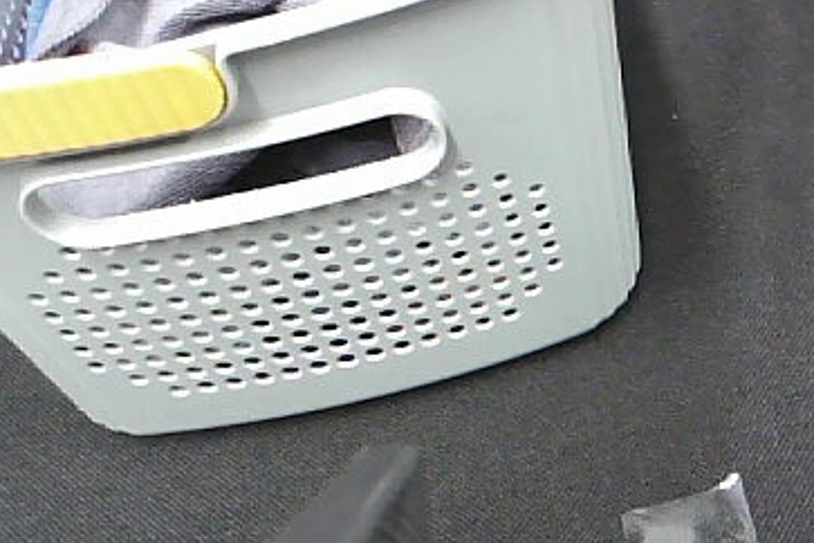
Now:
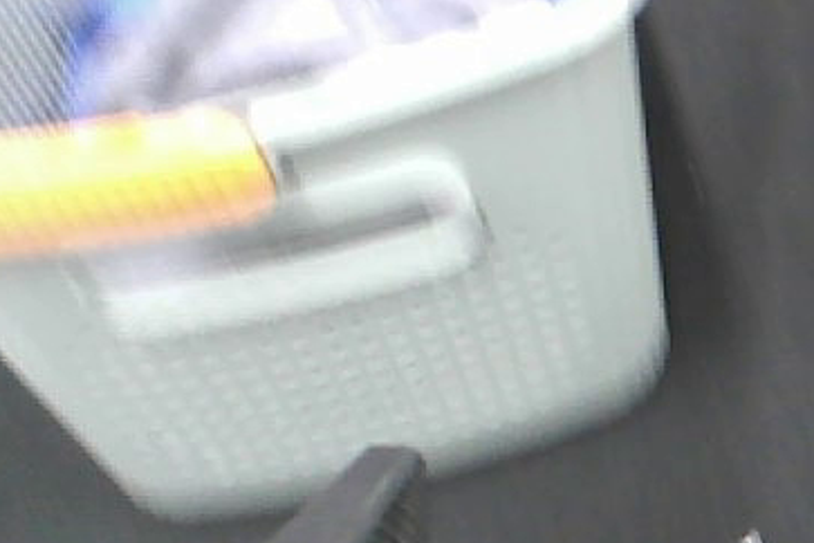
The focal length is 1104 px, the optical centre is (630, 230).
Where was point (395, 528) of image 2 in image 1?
on the gripper
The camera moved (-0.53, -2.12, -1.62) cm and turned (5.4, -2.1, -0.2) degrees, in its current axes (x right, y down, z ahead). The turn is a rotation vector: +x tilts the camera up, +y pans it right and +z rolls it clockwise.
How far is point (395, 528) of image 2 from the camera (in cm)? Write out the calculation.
In image 1: it moves with the camera, so can't triangulate
Depth ≈ 10.4 cm
